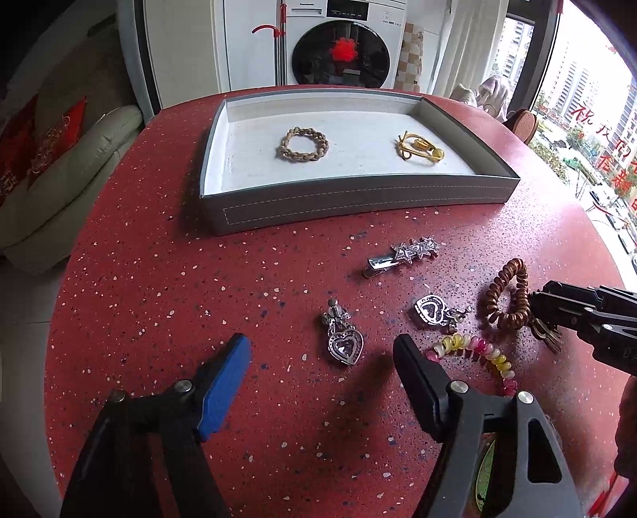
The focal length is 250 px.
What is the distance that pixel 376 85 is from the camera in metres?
1.007

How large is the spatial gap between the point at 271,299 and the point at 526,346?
182mm

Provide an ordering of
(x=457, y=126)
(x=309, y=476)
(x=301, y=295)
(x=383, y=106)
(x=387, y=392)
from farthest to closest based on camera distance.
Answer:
(x=383, y=106), (x=457, y=126), (x=301, y=295), (x=387, y=392), (x=309, y=476)

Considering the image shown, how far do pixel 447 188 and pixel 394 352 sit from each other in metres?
0.139

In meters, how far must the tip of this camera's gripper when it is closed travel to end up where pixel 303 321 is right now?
0.013

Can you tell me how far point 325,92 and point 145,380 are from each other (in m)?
0.356

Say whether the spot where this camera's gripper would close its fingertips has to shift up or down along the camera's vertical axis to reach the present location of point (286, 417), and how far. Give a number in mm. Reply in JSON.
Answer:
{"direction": "down", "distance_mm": 37}

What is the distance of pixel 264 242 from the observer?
16.1 centimetres

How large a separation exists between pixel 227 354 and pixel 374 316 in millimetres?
82

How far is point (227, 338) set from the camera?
126 millimetres

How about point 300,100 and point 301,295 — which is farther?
point 300,100

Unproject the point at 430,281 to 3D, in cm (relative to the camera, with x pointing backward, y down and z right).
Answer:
(-15.1, 0.6, 7.2)

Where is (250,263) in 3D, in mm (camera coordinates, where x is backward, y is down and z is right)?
(-152, -5, -45)

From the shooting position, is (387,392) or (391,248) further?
(391,248)

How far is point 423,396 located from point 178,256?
16.7 cm

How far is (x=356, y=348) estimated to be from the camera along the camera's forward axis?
12.1cm

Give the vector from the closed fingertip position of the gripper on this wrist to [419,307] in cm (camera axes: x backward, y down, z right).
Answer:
(-0.2, -1.5, 5.7)

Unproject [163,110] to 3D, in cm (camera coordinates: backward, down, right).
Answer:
(-32.9, -31.7, -31.1)

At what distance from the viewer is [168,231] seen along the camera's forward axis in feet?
0.541

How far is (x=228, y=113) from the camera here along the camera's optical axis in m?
0.252

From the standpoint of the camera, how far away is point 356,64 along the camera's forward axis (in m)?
0.937

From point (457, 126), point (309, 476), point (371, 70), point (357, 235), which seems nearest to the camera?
point (309, 476)

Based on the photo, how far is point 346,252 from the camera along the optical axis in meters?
0.159

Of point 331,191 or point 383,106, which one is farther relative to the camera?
point 383,106

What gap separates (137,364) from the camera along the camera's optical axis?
111 millimetres

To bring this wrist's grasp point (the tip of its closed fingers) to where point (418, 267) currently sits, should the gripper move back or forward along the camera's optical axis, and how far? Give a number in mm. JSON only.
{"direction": "forward", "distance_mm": 25}

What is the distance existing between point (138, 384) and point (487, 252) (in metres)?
0.268
